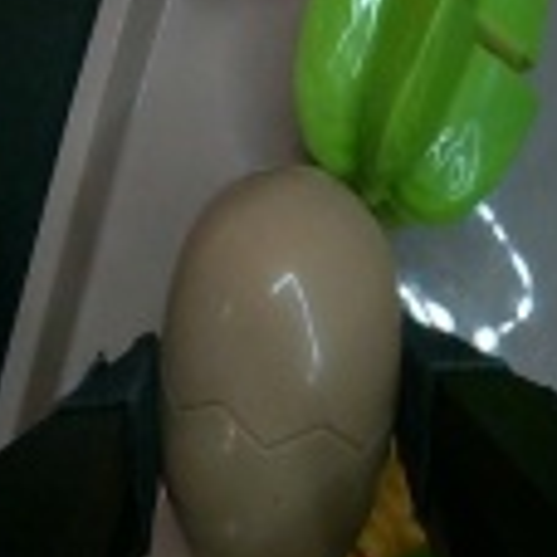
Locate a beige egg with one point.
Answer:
[276,359]

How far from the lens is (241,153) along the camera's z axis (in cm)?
20.2

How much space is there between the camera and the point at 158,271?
20.2 cm

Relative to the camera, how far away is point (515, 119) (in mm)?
178

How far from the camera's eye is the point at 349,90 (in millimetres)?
173
